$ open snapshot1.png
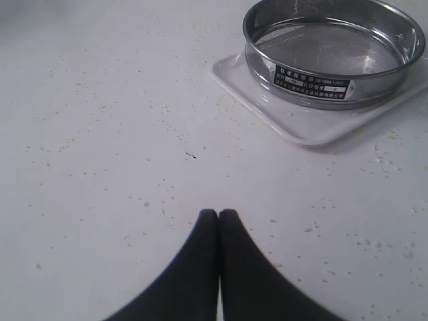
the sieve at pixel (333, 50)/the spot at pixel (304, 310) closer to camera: spot at pixel (304, 310)
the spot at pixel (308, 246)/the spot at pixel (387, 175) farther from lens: spot at pixel (387, 175)
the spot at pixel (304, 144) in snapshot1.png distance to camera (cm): 31.6
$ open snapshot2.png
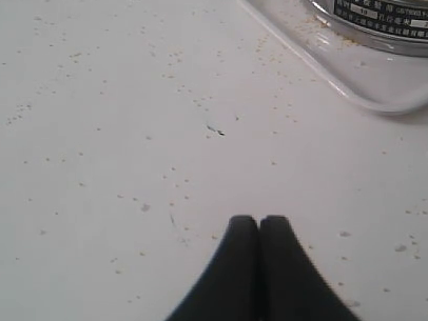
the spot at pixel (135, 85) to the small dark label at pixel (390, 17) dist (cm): 17.6
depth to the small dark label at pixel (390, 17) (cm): 32.6
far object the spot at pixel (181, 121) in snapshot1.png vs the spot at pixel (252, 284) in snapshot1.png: spot at pixel (181, 121) in snapshot1.png
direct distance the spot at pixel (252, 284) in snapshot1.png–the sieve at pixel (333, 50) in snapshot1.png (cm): 41.7
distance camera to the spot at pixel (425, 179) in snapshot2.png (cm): 28.0
